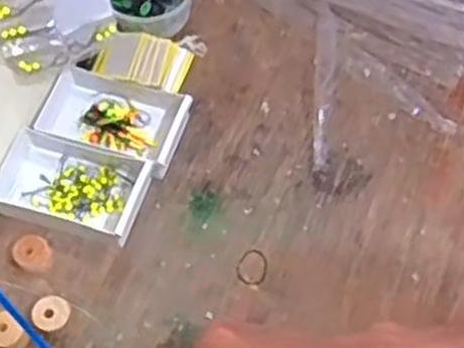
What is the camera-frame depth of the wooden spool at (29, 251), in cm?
76.6
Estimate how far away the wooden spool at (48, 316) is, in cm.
73.3
